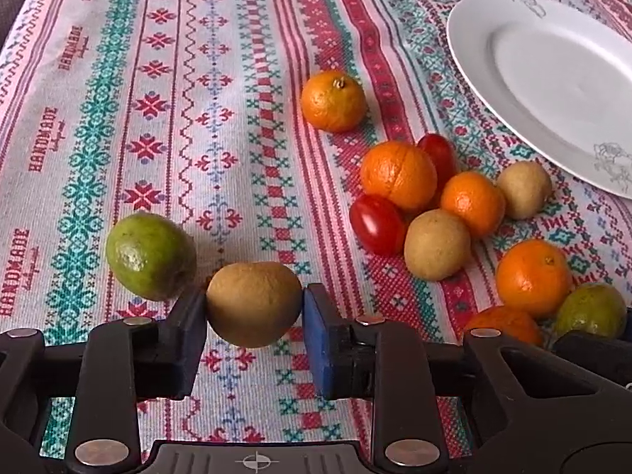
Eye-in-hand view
Estimate the width of the red fruit at pixel [377, 223]: is it below 4.6 cm? True or false? -> true
Quick one: in the image, is the white plate at pixel [567, 82] down or up from the red fruit at pixel [377, 223]? -> up
Assuming the camera doesn't move, which way should the white plate at pixel [567, 82] be pushed sideways so it sits in the horizontal centre of the image? -> left
Would a robot that picked up the white plate at pixel [567, 82] and carried it to the red fruit at pixel [377, 223] need to move it farther from the camera or closer to the camera? -> closer
